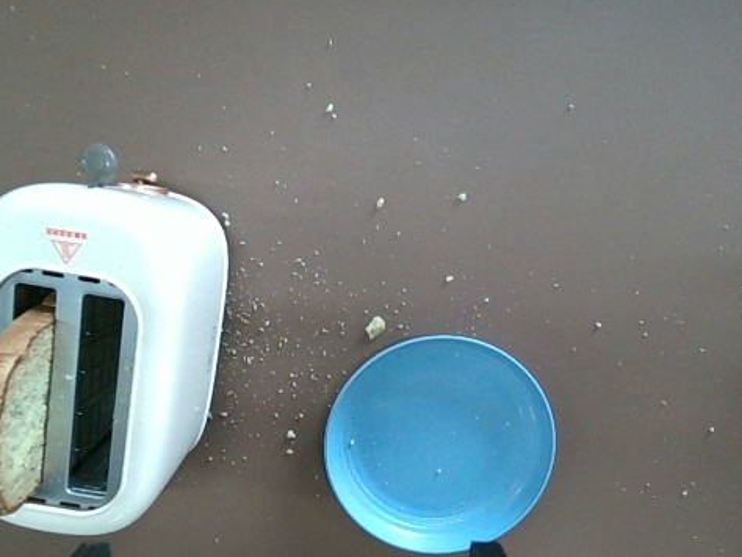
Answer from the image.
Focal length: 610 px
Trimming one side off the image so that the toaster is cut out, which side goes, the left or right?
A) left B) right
A
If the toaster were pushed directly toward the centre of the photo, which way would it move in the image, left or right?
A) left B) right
B
